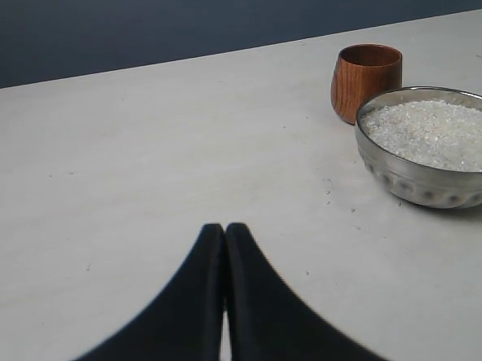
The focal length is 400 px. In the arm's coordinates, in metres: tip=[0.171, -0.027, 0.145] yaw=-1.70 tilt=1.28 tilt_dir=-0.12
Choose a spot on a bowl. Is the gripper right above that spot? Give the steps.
Bowl: pixel (417, 183)
Where the gripper would land: below the picture
Offset right in the picture: about 0.149 m
Offset up in the picture: about 0.159 m
Picture right, in the arm's axes = (cos(yaw), sin(yaw)) = (cos(-1.70), sin(-1.70)) = (-0.129, -0.992)
Picture up, in the arm's axes = (-sin(yaw), cos(yaw)) = (0.992, -0.129)
Move = offset right * picture right + offset up * picture up = 0.149 * (-0.129, -0.992) + 0.159 * (0.992, -0.129) = (0.139, -0.168) m
Target = tip + move = (0.171, -0.027) + (0.139, -0.168) = (0.310, -0.195) m
Length of the move = sqrt(0.139^2 + (-0.168)^2) = 0.218 m
Lined up (within 0.02 m)? 0.218 >= 0.02, so no
